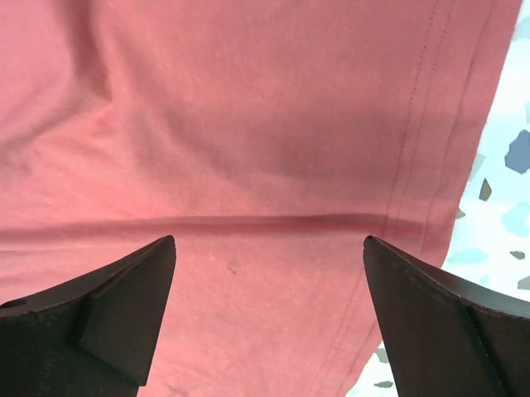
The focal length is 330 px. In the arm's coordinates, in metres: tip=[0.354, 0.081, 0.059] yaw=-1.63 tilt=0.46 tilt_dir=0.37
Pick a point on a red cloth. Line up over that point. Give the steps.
Red cloth: at (269, 132)
Where the gripper would land: (286, 196)
Offset right in the picture ≈ -0.009 m
Offset up in the picture ≈ 0.039 m
Picture right, in the arm's axes = (cos(yaw), sin(yaw)) = (cos(-1.63), sin(-1.63)) = (-0.059, -0.998)
Picture up, in the arm's axes = (-sin(yaw), cos(yaw)) = (0.998, -0.059)
Move = offset right · picture right + offset up · picture up = -0.009 · (-0.059, -0.998) + 0.039 · (0.998, -0.059) = (0.039, 0.007) m
Target = tip + move = (0.354, 0.081) + (0.039, 0.007) = (0.393, 0.088) m
Length of the move = √(0.039² + 0.007²) = 0.040 m
Lined up already (within 0.02 m)? 0.040 ≥ 0.02, so no
